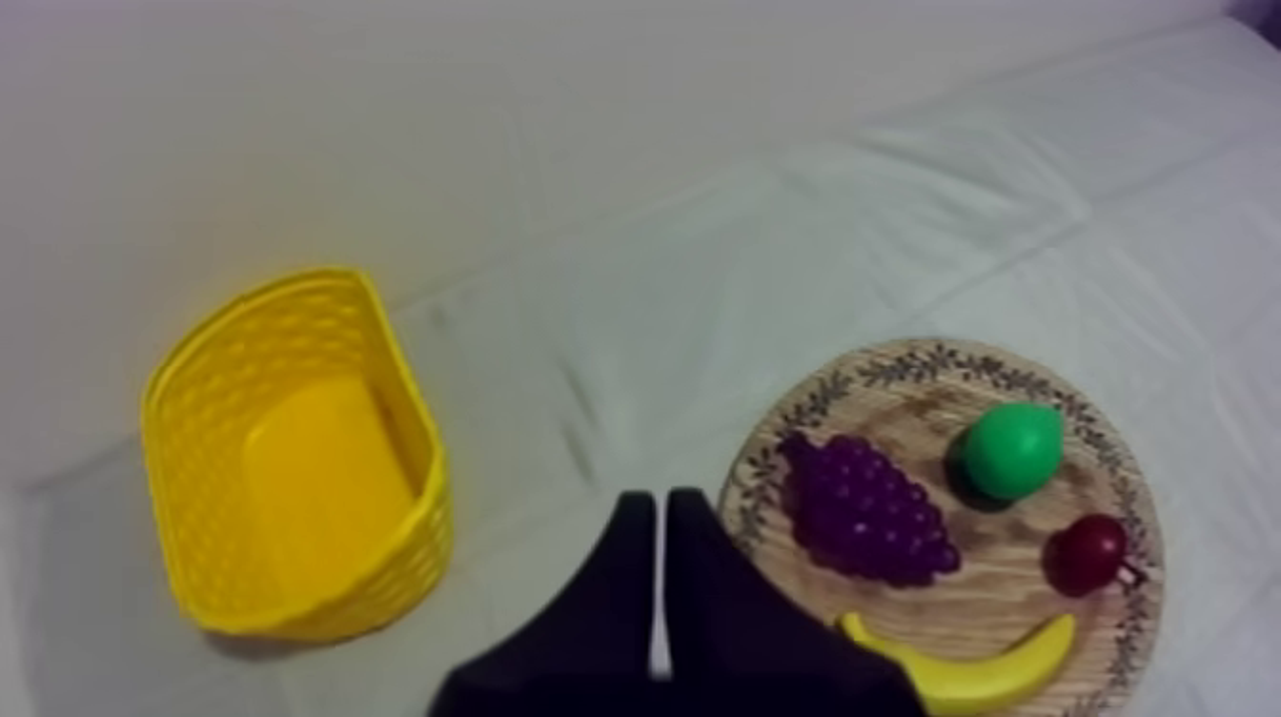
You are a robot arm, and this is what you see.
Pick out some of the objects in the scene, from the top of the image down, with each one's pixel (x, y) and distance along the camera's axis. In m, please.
- round wooden plate: [914, 399], 0.505 m
- green lime: [1013, 450], 0.426 m
- yellow plastic basket: [294, 454], 0.512 m
- purple grape bunch: [856, 513], 0.428 m
- red cherry: [1085, 557], 0.402 m
- yellow banana: [921, 662], 0.388 m

